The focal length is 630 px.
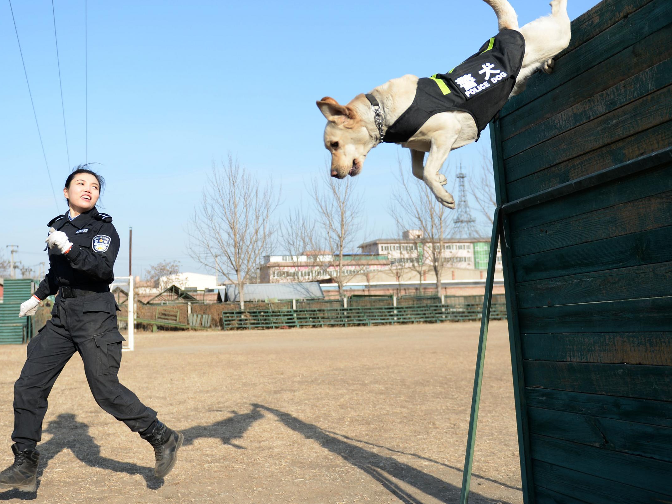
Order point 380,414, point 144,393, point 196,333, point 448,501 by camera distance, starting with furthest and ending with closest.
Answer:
1. point 196,333
2. point 144,393
3. point 380,414
4. point 448,501

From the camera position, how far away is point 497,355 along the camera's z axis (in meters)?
15.6

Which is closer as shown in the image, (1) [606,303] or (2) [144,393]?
(1) [606,303]

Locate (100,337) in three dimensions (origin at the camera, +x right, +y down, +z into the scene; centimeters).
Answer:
(-158, 57, 426)

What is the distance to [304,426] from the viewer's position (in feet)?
23.4

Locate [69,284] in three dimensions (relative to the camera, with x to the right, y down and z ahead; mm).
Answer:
(-1802, 217, 4283)

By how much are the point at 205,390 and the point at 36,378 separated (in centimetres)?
625

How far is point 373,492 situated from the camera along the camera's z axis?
4.62 metres

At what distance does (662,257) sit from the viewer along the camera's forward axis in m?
2.90

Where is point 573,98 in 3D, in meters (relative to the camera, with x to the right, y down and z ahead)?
(1.32, -0.85, 3.45)

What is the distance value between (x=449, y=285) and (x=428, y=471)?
57.9 m

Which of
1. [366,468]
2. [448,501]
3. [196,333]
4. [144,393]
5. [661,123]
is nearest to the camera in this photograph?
[661,123]

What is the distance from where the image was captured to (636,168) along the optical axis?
2.95 metres

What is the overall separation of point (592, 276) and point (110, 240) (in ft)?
10.2

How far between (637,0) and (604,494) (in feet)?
8.23

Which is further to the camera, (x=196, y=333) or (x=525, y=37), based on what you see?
(x=196, y=333)

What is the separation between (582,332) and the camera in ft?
11.4

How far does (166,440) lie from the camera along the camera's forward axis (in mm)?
4560

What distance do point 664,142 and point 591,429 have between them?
157cm

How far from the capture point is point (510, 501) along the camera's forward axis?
14.5 feet

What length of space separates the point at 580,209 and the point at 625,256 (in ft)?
1.38

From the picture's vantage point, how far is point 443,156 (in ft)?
9.16

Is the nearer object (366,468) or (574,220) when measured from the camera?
(574,220)
